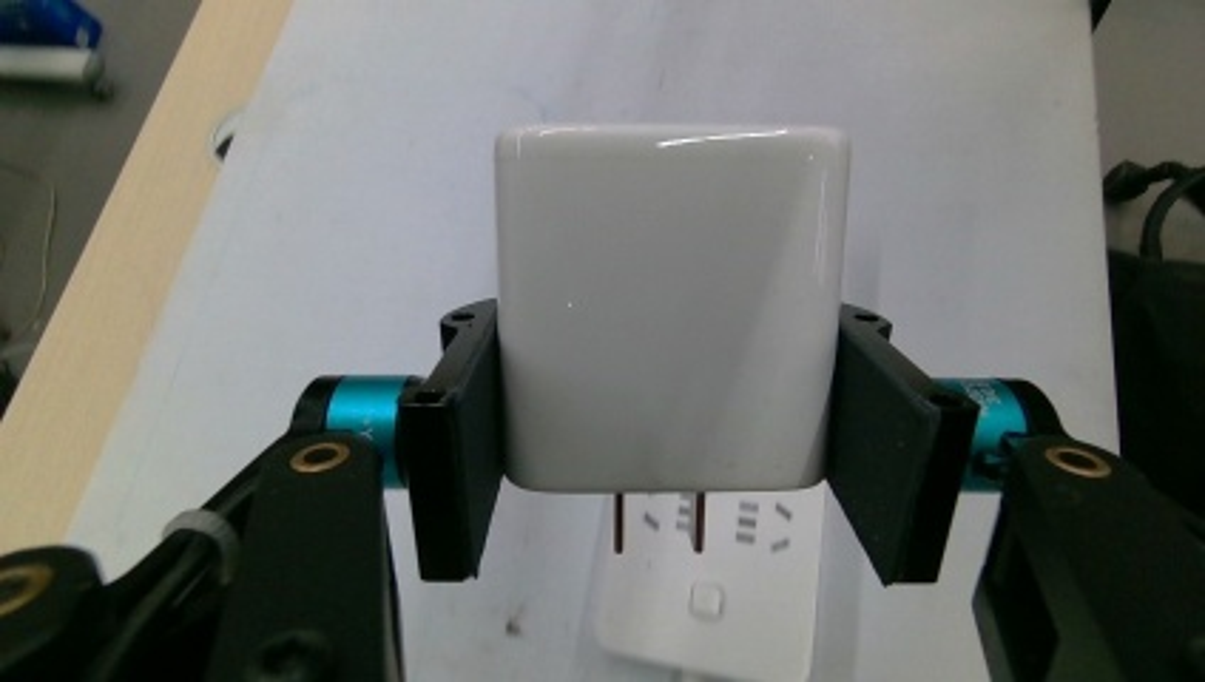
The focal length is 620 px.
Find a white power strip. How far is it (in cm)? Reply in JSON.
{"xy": [709, 615], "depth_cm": 24.4}
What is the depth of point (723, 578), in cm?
24.8
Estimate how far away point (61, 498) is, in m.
0.348
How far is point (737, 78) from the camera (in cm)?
37.1
